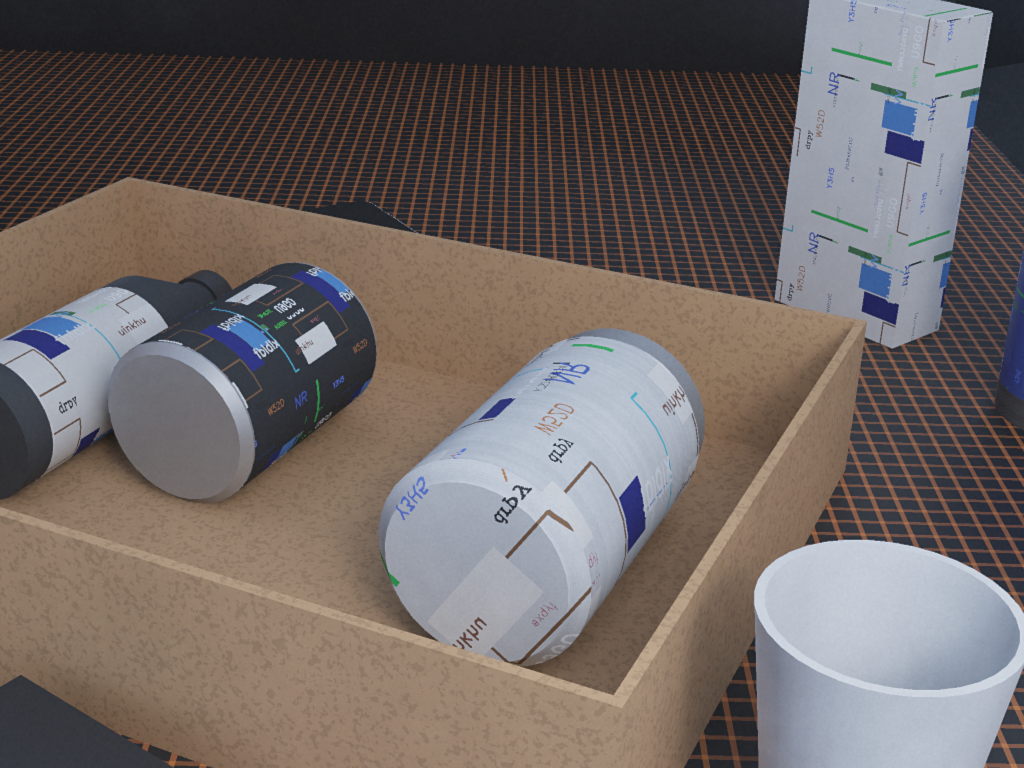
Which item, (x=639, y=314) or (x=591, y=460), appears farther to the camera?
(x=639, y=314)

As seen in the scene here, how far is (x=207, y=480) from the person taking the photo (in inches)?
24.39

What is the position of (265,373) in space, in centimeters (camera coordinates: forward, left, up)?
(61.6, 10.3, 0.4)

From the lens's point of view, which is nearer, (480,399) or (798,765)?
(798,765)

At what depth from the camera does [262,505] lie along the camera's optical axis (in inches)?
24.97

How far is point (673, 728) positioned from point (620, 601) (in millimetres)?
112

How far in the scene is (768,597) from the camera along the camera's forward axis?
1.418ft

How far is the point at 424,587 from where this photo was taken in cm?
52.9

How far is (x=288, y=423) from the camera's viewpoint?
24.73 inches

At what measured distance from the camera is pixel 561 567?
0.499 metres

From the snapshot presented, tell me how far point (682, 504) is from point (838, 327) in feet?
0.343

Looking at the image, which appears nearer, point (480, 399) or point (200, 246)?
point (480, 399)

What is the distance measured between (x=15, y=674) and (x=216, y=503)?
13.8 cm

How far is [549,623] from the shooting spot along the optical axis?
511 mm

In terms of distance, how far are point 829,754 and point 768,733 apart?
24 mm

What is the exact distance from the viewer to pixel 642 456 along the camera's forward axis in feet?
1.808

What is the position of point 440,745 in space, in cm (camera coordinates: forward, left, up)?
(44.0, 2.1, -10.7)
